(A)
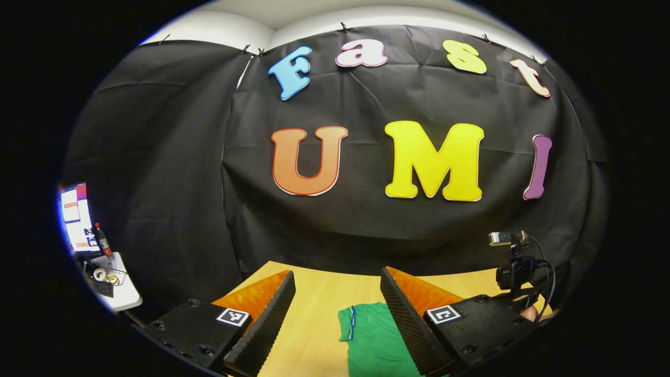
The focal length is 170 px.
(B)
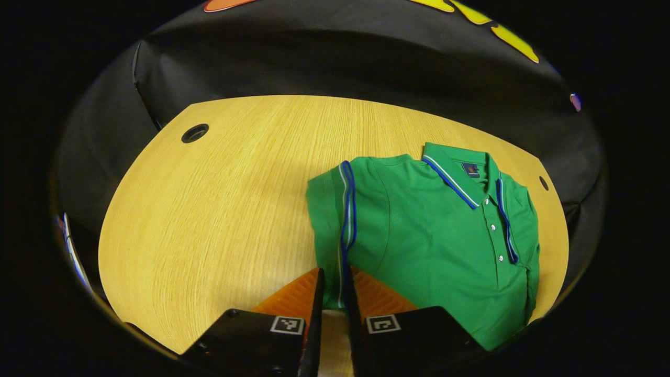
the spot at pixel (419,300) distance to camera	4.1 inches
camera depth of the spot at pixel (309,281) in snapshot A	18.4 inches
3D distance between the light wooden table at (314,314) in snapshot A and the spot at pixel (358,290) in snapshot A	6.5 inches
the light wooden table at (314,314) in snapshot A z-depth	12.7 inches
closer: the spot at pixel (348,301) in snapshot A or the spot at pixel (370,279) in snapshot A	the spot at pixel (348,301) in snapshot A
